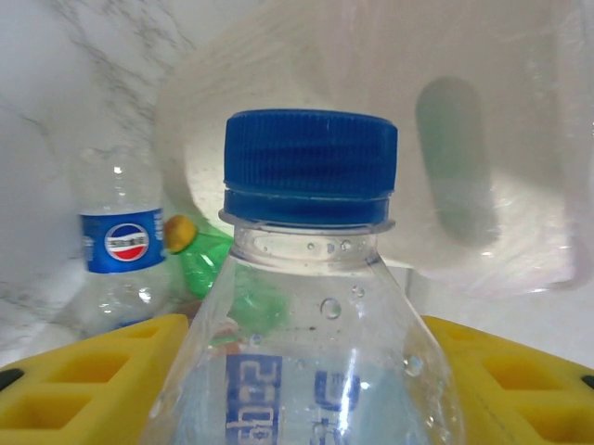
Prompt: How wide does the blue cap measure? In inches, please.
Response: 1 inch.

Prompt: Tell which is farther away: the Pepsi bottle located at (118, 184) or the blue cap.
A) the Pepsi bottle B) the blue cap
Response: A

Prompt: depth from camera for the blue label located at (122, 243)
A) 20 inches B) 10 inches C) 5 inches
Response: B

